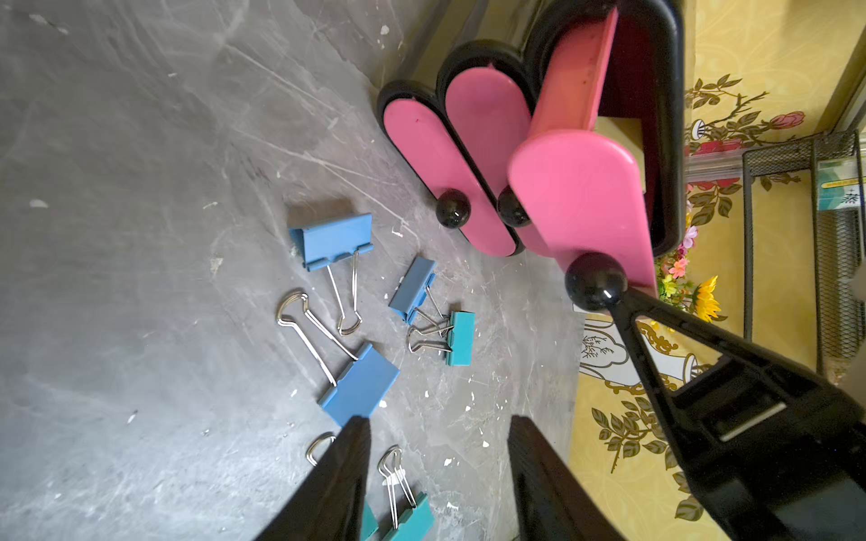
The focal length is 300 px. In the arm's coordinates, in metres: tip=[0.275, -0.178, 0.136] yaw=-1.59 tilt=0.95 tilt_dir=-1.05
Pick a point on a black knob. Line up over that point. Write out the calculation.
Black knob: at (452, 205)
Going straight down, the gripper lands at: (265, 348)
Offset right in the picture ≈ 0.128 m
Offset up in the picture ≈ 0.088 m
Picture right, in the arm's axes = (cos(yaw), sin(yaw)) = (cos(-1.59), sin(-1.59)) = (-0.019, -1.000)
Picture up, in the arm's axes = (-sin(yaw), cos(yaw)) = (1.000, -0.019)
Move = offset right × picture right + offset up × picture up = 0.128 × (-0.019, -1.000) + 0.088 × (1.000, -0.019) = (0.086, -0.130) m
New position = tip + move = (0.275, -0.178) + (0.086, -0.130) = (0.361, -0.308) m
Distance to move = √(0.086² + (-0.130)²) = 0.156 m
Already lined up (within 0.02 m)? 0.156 ≥ 0.02, so no
